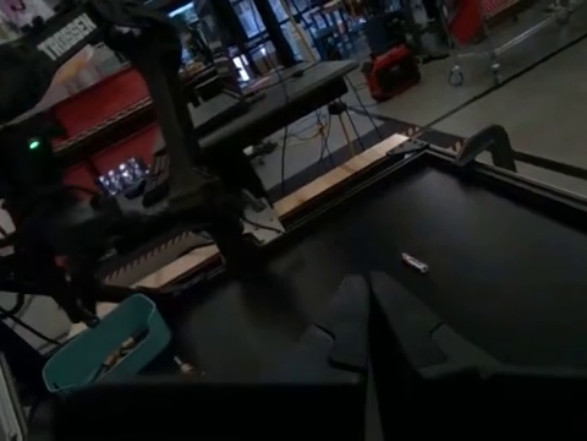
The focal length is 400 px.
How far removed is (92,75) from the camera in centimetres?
228.8

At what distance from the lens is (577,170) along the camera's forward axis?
5.686 ft

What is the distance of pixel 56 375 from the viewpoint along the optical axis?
0.570 metres

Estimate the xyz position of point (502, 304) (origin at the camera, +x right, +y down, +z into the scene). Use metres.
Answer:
(0.205, 0.082, 0.374)

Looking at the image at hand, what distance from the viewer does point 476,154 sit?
22.90 inches

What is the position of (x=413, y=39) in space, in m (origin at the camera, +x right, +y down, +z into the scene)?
(1.253, -1.873, 4.026)

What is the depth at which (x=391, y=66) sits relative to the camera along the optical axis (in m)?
3.656

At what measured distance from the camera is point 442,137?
8.619 feet

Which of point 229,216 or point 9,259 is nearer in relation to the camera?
point 9,259

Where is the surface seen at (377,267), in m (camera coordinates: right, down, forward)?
(0.110, 0.061, 0.510)

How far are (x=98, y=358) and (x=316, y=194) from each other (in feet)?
1.478

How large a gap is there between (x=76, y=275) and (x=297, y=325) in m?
0.252

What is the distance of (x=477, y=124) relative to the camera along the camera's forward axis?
256.6 centimetres

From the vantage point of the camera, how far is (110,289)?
62.9 cm

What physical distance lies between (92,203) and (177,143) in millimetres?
211

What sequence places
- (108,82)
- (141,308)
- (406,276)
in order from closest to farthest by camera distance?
(406,276) → (141,308) → (108,82)

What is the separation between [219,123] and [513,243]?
0.757 m

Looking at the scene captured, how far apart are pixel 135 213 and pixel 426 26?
13.849ft

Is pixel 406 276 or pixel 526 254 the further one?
pixel 406 276

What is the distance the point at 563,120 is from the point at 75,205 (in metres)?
2.509

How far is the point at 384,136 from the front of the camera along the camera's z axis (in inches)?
120.54

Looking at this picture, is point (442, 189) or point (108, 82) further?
point (108, 82)

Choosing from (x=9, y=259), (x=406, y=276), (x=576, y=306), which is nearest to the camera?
(x=576, y=306)
